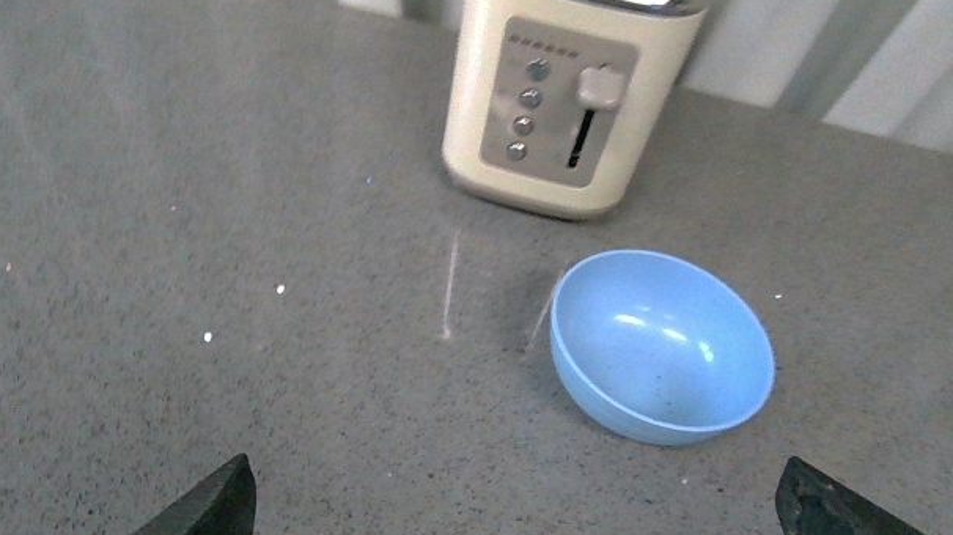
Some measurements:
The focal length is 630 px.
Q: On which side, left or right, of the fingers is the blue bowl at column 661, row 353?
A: right
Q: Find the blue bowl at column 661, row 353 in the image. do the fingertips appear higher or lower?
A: lower
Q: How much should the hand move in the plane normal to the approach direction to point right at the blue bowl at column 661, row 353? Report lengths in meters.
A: 0.133 to the right; 0.143 down
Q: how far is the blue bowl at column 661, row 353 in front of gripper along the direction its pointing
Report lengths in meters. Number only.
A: 0.283
